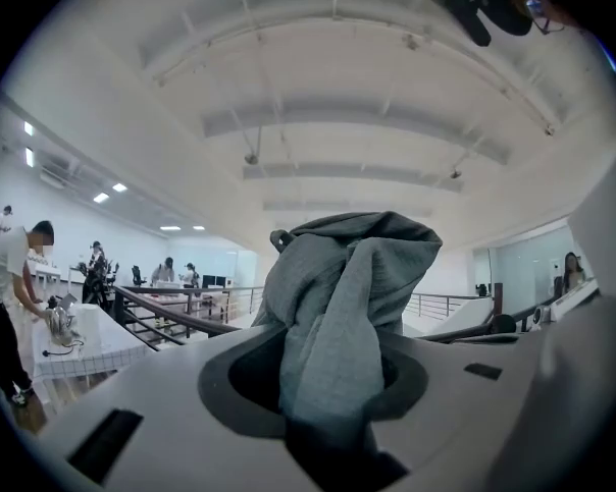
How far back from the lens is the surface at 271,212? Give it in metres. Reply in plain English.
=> 5.15m or so.
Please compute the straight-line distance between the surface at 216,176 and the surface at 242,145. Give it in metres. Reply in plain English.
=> ~0.80m
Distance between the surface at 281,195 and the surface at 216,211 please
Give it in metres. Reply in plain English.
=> Best guess: 2.07m.
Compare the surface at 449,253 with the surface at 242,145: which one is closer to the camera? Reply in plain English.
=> It's the surface at 242,145.
